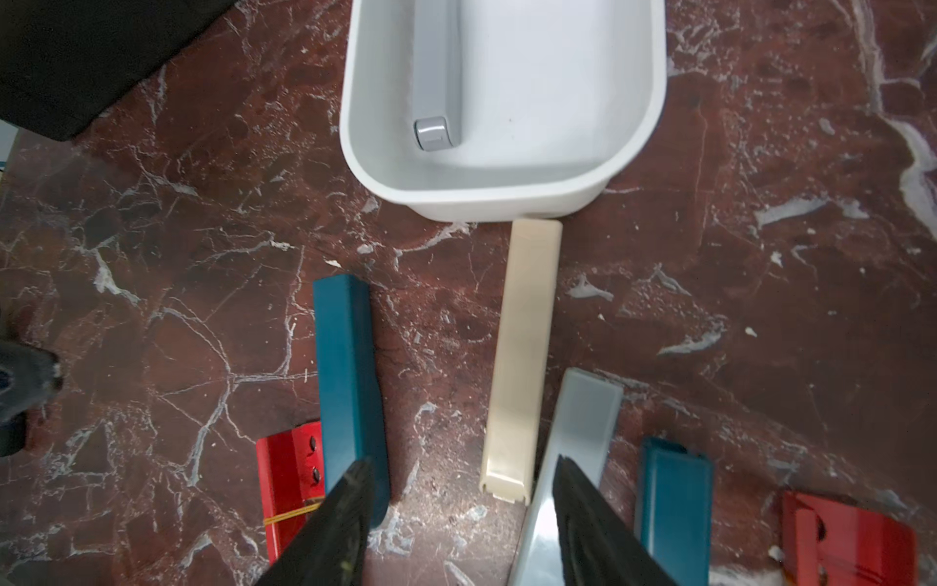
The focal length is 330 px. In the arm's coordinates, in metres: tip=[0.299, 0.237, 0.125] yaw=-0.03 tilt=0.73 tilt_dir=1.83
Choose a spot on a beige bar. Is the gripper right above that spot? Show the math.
Beige bar: at (509, 452)
Going straight down, the gripper lands at: (500, 430)
Error right in the image ~ 0.004 m
Error up in the image ~ -0.011 m
Image right, in the arm's axes = (cos(yaw), sin(yaw)) = (cos(-0.03), sin(-0.03)) = (1.000, -0.030)
Image up, in the arm's axes = (-sin(yaw), cos(yaw)) = (0.030, 1.000)
Move = error right * image right + error up * image up = 0.004 * (1.000, -0.030) + (-0.011) * (0.030, 1.000) = (0.004, -0.011) m
Target = tip + move = (0.299, 0.237) + (0.004, -0.011) = (0.303, 0.226) m
Distance to move = sqrt(0.004**2 + (-0.011)**2) = 0.012 m
Lined up (within 0.02 m)? 0.012 < 0.02, so yes
